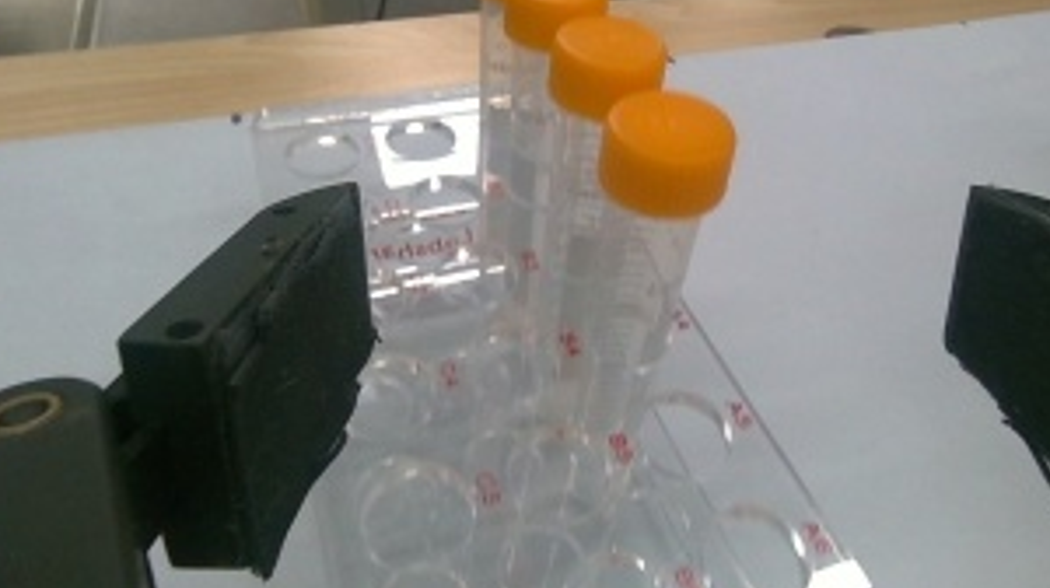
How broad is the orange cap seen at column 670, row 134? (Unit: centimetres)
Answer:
1.9 centimetres
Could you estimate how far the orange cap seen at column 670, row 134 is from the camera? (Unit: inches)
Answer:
4.5 inches
